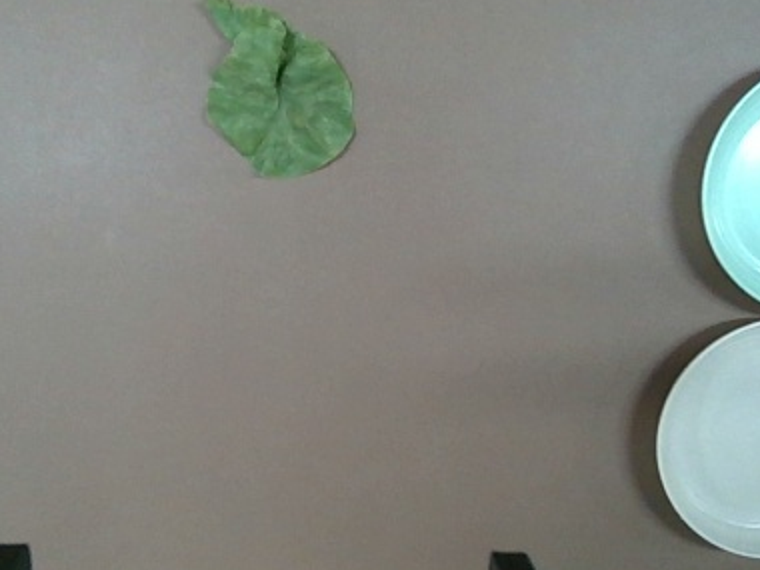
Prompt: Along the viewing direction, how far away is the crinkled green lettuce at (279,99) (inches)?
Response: 23.2 in.

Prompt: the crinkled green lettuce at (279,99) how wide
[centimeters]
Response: 10.7 cm.

